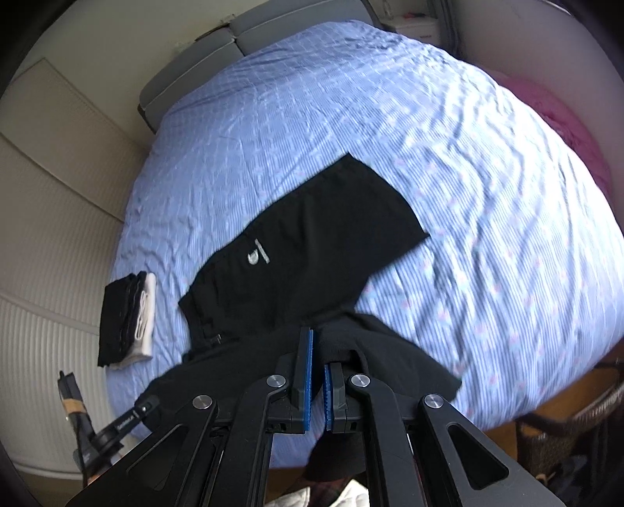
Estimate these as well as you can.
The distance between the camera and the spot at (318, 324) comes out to 36.6 centimetres.
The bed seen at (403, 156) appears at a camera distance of 41.6 centimetres.
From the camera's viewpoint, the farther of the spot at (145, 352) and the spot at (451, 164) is the spot at (145, 352).
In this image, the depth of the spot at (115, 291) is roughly 56.3 centimetres.
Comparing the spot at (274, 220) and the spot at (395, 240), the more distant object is the spot at (274, 220).
